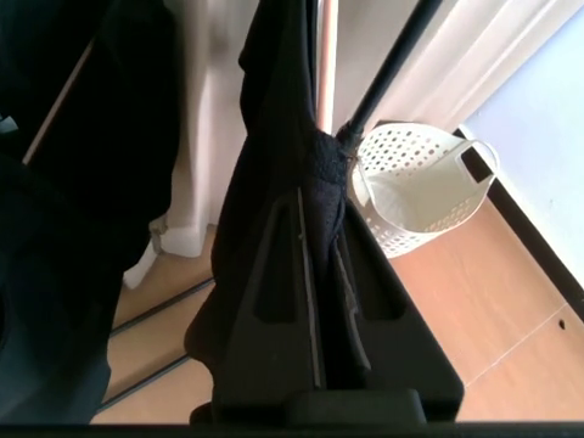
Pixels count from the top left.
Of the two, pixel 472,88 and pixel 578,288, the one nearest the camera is pixel 472,88.
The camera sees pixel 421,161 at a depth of 4.3 ft.
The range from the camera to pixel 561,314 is 4.8 ft.
